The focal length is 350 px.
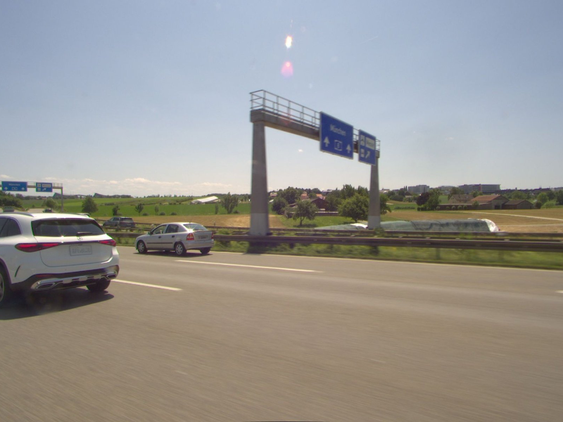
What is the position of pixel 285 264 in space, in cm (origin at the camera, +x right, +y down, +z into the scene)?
(14, 181, 1208)

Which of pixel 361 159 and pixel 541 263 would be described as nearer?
pixel 541 263

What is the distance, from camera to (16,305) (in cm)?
629

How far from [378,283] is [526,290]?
10.2ft

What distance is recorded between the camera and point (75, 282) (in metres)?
5.11

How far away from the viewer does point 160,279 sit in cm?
915

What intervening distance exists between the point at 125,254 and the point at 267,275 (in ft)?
14.8

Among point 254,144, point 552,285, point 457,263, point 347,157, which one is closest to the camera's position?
point 552,285

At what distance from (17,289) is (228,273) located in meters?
5.23

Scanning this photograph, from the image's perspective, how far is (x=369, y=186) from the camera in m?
33.0

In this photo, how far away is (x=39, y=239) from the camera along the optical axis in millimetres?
5570

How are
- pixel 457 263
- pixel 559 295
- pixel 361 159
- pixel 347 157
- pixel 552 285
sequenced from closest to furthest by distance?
1. pixel 559 295
2. pixel 552 285
3. pixel 457 263
4. pixel 347 157
5. pixel 361 159

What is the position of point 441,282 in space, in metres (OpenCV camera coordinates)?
(3.87, 1.68, 8.31)

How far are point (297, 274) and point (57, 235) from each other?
6.03 m

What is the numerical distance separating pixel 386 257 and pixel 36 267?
37.5 ft

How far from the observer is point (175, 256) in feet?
49.2

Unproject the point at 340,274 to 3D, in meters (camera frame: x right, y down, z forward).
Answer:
(1.67, 1.73, 9.80)

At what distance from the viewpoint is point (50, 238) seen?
5.44 metres

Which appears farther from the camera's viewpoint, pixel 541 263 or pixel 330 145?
pixel 330 145

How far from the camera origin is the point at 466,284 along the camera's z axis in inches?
319

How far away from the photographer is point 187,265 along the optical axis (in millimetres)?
12016

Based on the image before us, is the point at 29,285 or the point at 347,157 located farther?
the point at 347,157

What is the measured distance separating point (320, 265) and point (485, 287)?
5178 millimetres
